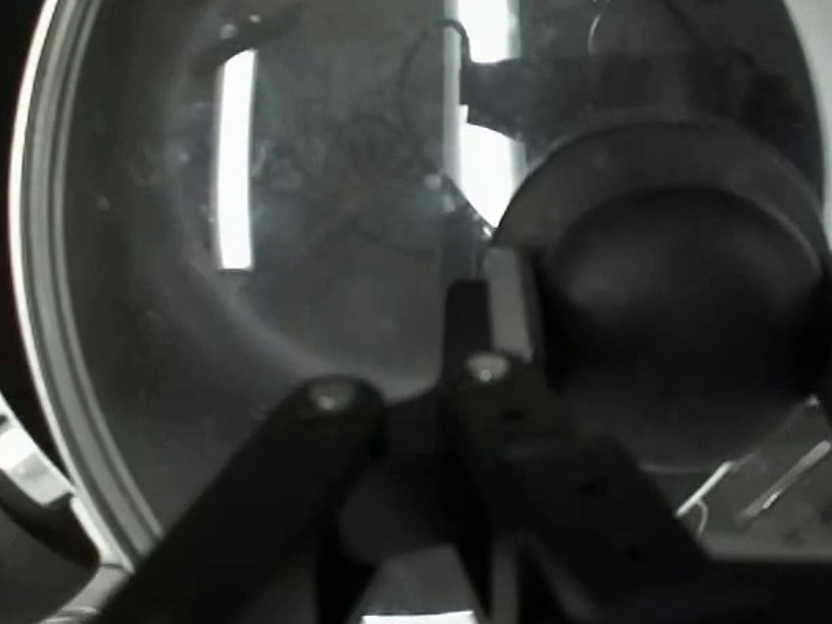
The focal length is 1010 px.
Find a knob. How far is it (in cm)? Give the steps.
Position in the image: (680, 254)
Opposite edges: (617, 125), (752, 449)
Size in pixels = sqrt((752 - 617)**2 + (449 - 125)**2) = 351 px
Actual size ~ 5.6 cm
Depth = focal length * actual size / size in pixels = 1010 * 5.6 / 351 = 16.1 cm
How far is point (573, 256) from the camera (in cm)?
15.4
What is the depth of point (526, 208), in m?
0.168
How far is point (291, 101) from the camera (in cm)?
21.9
